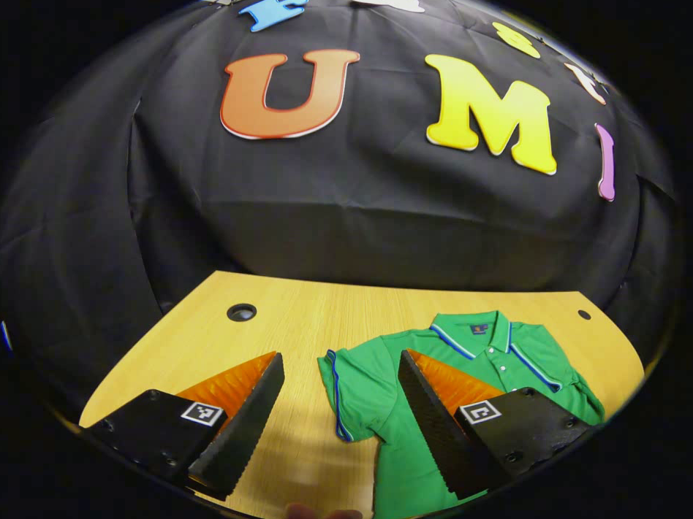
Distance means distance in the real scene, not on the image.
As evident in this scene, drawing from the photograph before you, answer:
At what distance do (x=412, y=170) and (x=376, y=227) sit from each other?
14.4cm

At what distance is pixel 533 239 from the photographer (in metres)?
0.410

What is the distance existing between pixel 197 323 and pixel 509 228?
631 millimetres

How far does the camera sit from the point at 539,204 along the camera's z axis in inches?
14.88

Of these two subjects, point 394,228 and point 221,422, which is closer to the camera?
point 221,422

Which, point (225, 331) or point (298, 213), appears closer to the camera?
point (225, 331)

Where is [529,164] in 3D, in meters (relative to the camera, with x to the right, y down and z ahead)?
(0.401, -0.239, 0.353)

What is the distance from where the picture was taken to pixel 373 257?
0.465m

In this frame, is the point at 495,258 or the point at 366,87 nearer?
the point at 366,87

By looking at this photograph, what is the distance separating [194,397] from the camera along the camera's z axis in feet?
0.243

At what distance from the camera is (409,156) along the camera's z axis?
38.7 cm

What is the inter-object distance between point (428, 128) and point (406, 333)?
0.422 meters

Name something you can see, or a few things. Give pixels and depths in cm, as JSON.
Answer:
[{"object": "wooden table", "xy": [289, 317], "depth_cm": 35.6}, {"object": "green shirt", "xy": [464, 361], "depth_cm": 27.4}]

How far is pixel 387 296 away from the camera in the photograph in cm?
44.2

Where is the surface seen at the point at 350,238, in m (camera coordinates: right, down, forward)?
(0.008, -0.047, 0.450)

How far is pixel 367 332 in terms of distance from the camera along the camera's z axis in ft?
1.112

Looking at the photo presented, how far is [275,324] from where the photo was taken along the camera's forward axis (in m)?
0.336

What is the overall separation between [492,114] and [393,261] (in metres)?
0.439
